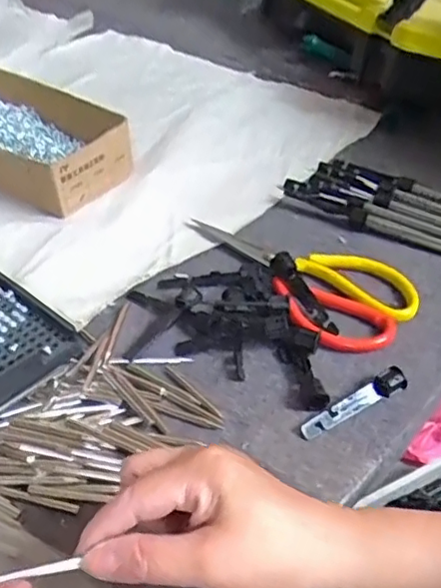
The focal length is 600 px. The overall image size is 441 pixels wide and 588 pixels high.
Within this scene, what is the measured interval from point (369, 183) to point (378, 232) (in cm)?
7.5

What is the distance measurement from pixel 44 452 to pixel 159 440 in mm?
72

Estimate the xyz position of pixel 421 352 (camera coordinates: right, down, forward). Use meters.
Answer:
(0.153, 0.045, 0.452)

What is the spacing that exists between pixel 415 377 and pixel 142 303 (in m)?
0.22

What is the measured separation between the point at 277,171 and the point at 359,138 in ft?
0.47

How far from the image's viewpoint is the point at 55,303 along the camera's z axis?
1.585ft

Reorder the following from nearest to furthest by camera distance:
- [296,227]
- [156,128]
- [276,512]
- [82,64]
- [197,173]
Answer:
[276,512] → [296,227] → [197,173] → [156,128] → [82,64]

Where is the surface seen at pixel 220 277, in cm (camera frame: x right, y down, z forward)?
(0.0, -1.3, 50.7)

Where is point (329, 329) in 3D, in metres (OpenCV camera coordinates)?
(0.085, 0.028, 0.465)

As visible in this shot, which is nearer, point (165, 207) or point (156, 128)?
point (165, 207)

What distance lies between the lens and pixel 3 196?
0.61 metres

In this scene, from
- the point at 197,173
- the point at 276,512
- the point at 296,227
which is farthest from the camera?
the point at 197,173

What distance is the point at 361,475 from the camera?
372 millimetres

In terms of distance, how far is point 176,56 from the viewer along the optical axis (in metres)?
0.86

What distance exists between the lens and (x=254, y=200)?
1.987 feet

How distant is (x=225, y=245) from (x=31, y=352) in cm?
20.6

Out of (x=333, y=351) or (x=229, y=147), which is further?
(x=229, y=147)

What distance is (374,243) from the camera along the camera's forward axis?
1.804ft

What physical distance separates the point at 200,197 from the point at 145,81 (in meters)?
0.27

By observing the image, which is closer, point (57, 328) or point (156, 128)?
point (57, 328)

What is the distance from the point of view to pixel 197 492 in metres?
0.25

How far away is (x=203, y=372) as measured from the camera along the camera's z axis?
43.1 centimetres

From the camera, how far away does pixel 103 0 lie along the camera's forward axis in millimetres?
1099
